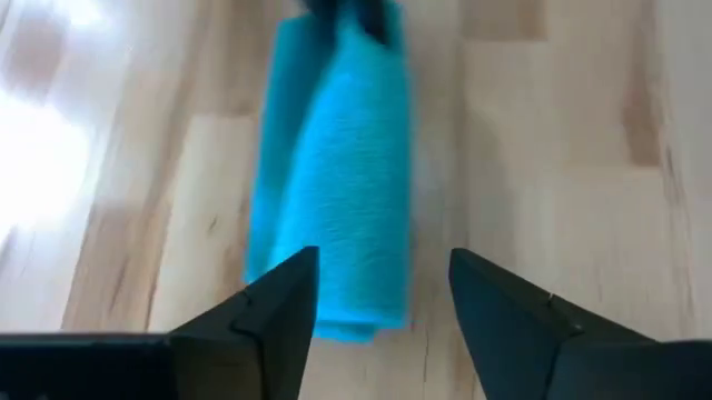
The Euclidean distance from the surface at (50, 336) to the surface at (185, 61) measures 19.1 cm.
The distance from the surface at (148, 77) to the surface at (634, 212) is 24.3 cm.
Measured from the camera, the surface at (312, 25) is 16.7 cm away.
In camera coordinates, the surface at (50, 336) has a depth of 3.5 cm.
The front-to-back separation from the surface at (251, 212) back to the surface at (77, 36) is 3.9 cm.
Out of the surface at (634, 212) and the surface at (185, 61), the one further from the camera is the surface at (185, 61).
